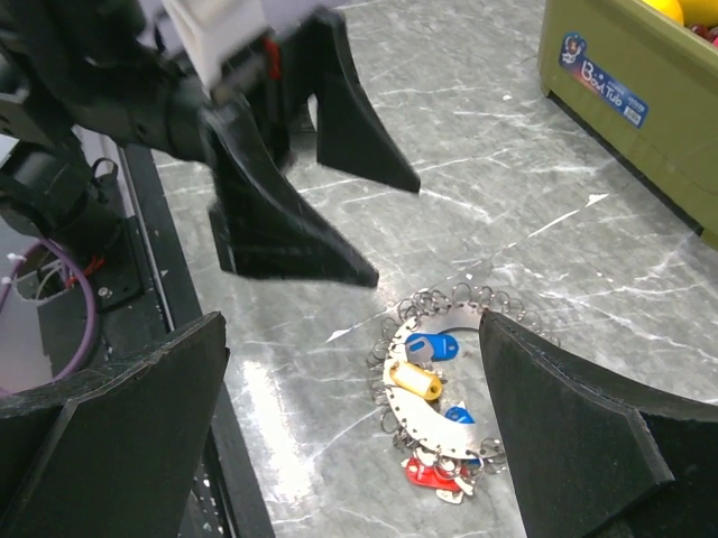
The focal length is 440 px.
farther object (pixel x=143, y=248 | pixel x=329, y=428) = pixel x=143, y=248
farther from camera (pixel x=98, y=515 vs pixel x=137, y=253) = pixel x=137, y=253
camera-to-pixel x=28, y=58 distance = 9.4 inches
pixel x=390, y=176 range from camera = 12.0 inches
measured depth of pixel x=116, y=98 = 9.4 inches
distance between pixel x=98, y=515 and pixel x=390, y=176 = 10.1 inches
